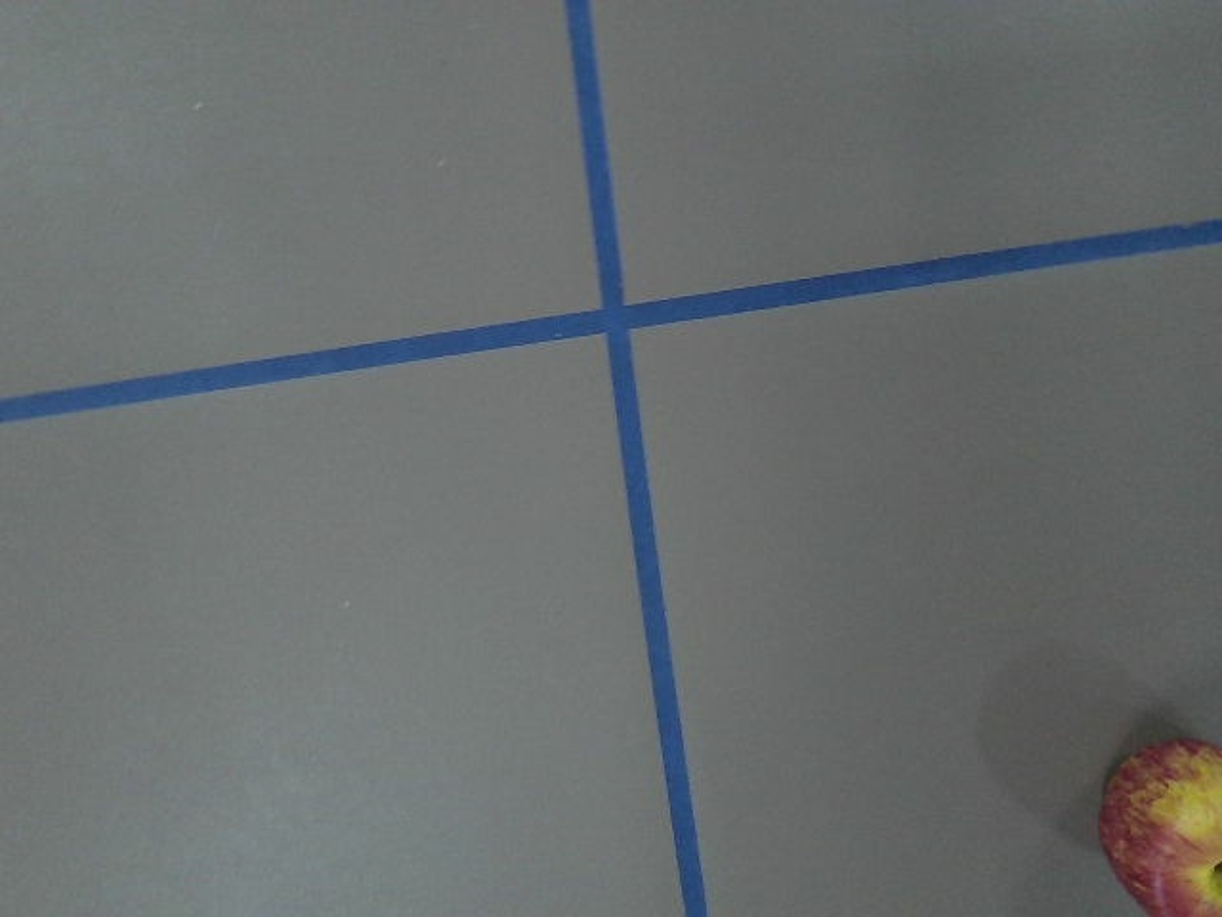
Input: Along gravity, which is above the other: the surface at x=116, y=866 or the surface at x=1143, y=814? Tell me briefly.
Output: The surface at x=1143, y=814 is higher.
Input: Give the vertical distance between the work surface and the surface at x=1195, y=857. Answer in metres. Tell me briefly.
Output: It's 0.054 m up.
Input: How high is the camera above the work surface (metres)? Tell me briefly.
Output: The camera is at 0.374 m.
